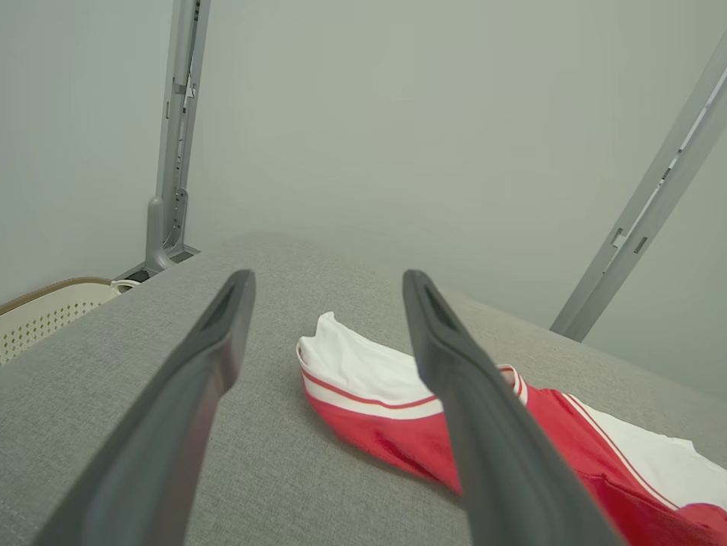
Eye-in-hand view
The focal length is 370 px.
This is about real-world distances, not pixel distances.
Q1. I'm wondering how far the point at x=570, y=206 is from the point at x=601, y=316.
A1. around 10 in

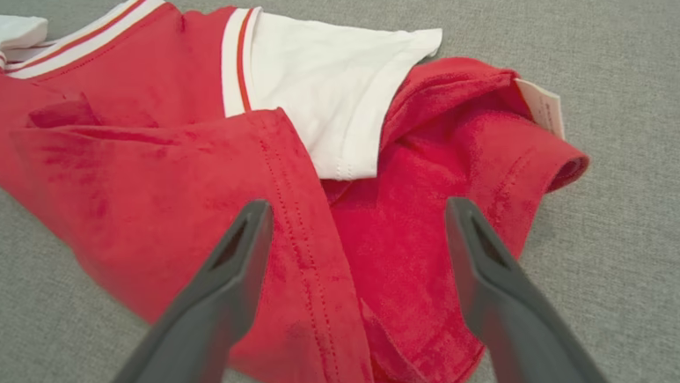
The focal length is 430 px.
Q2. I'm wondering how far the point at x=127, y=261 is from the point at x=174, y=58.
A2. around 5 in

